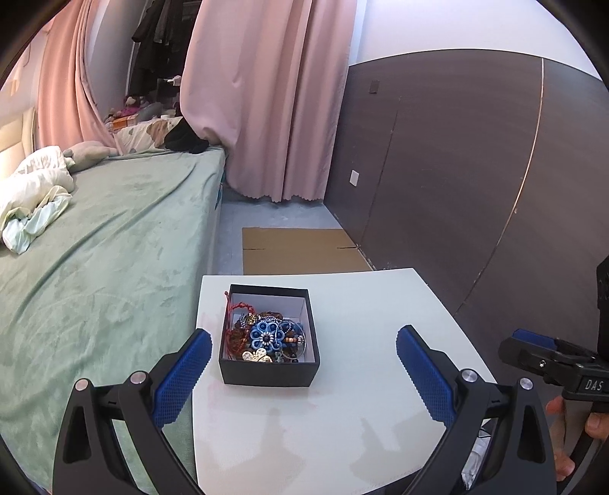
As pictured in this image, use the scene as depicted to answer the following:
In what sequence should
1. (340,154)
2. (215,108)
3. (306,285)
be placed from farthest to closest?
(340,154)
(215,108)
(306,285)

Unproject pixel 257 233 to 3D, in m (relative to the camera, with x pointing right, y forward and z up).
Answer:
(-0.283, 1.392, 0.160)

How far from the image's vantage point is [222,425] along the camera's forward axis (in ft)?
0.629

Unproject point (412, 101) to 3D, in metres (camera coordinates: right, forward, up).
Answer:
(0.499, 0.813, 0.739)

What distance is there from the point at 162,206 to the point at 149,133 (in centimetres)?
120.4

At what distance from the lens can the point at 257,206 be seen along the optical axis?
1.720 metres

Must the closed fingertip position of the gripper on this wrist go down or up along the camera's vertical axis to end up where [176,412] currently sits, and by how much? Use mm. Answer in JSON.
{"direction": "down", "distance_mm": 22}

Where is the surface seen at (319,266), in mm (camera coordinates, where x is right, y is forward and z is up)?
(79, 1216, -30)

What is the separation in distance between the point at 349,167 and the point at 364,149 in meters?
0.209

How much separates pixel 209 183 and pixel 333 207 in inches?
43.08

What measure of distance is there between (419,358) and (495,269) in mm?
722

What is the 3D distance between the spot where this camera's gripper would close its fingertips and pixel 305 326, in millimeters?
173

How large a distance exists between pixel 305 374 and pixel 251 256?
3.338ft

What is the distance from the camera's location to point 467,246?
0.664 m

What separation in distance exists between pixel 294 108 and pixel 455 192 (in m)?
1.172

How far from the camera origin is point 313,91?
127.7cm

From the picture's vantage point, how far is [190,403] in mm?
204

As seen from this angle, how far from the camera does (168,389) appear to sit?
63 mm

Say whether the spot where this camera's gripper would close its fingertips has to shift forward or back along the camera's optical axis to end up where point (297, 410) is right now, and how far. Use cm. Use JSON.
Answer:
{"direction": "forward", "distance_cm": 9.5}

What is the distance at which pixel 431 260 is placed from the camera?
0.843 m

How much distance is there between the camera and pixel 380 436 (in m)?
0.202

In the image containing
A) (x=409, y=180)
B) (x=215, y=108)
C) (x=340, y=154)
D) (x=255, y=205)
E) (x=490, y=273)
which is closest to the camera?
(x=490, y=273)

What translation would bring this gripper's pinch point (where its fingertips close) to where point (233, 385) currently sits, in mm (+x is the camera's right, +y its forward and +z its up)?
(-83, 106, -111)

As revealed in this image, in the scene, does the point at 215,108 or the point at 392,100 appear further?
the point at 215,108

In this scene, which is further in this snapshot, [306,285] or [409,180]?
[409,180]

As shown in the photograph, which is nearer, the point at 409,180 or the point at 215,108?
the point at 409,180

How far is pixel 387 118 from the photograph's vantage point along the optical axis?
1.010 metres
